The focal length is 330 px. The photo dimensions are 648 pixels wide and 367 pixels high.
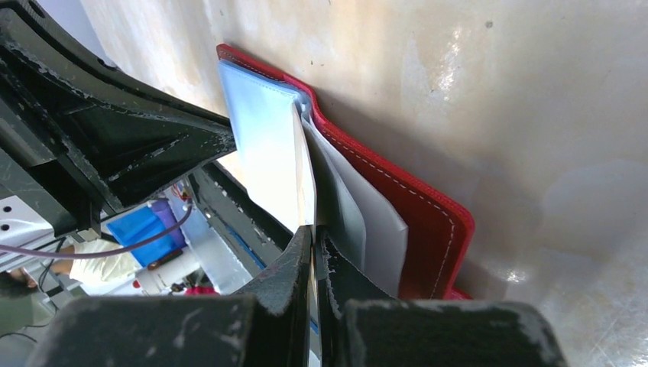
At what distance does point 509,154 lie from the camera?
79 mm

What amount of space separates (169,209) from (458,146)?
37.20 inches

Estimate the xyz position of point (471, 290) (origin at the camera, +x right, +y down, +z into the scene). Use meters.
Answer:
(0.050, 0.035, 0.112)

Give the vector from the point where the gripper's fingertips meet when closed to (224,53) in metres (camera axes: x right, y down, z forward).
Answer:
(-0.047, -0.088, 0.020)

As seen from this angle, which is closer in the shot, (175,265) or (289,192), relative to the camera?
(289,192)

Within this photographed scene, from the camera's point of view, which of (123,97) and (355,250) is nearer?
(355,250)

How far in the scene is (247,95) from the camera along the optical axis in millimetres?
157

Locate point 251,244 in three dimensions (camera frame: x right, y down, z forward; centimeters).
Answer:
(-7.3, 5.9, 33.2)

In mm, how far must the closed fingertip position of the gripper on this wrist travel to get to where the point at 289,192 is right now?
37

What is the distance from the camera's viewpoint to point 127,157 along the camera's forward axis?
175mm

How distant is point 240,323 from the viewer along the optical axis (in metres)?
0.032

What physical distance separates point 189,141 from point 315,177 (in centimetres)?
9.0

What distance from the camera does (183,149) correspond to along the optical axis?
0.190m

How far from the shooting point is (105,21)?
0.424m

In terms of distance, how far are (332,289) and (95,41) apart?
74.2cm

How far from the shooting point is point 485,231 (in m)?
0.096

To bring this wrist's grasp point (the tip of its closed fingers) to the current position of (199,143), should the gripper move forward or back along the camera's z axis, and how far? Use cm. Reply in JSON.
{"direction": "forward", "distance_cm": 4.4}

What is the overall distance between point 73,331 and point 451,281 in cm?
10.5

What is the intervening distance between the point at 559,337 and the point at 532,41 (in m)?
0.080

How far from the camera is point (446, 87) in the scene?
85 mm

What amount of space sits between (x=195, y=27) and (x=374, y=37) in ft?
0.490

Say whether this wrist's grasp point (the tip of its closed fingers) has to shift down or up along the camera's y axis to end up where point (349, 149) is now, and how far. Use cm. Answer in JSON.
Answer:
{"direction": "up", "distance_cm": 3.4}

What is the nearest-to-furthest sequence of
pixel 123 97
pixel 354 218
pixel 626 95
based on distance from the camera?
pixel 626 95
pixel 354 218
pixel 123 97

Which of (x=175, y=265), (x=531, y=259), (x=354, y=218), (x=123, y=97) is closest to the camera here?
(x=531, y=259)

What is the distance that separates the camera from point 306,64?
5.02 inches

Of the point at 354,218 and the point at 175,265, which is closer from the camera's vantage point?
the point at 354,218

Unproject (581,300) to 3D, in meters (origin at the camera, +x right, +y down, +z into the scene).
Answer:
(0.064, 0.029, 0.082)
